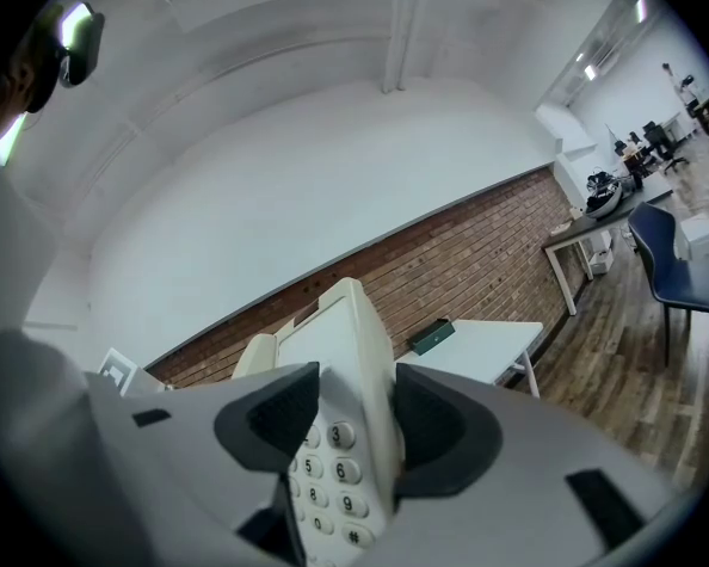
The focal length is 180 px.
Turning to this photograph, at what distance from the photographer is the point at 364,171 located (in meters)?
1.008

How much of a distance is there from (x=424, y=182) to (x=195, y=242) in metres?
1.503

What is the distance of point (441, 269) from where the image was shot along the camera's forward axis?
1.127 meters

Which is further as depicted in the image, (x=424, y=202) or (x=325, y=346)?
(x=424, y=202)

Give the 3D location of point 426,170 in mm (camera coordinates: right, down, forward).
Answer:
(498, -782, 1068)

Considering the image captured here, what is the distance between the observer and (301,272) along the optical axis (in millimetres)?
955

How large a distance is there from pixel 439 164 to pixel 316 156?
2.843ft

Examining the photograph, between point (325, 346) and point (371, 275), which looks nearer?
point (325, 346)

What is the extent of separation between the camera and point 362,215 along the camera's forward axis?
0.995 meters

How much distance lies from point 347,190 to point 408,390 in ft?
3.581

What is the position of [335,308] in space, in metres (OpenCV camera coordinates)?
(-0.013, 0.017, 0.122)

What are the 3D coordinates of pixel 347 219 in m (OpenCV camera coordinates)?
(-0.038, -0.365, 0.984)

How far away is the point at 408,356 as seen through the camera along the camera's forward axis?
978 mm

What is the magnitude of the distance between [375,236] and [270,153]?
0.843 meters

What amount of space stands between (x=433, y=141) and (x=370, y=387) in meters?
1.668

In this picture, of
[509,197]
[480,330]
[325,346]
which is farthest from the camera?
[509,197]

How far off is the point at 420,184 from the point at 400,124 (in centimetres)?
57.8

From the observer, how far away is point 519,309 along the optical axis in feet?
3.612

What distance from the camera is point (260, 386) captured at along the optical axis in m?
0.064

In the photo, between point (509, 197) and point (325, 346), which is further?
point (509, 197)

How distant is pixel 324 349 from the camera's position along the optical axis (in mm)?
116

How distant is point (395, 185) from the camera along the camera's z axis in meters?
1.030

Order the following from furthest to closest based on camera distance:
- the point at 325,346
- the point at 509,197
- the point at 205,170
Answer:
the point at 509,197, the point at 205,170, the point at 325,346
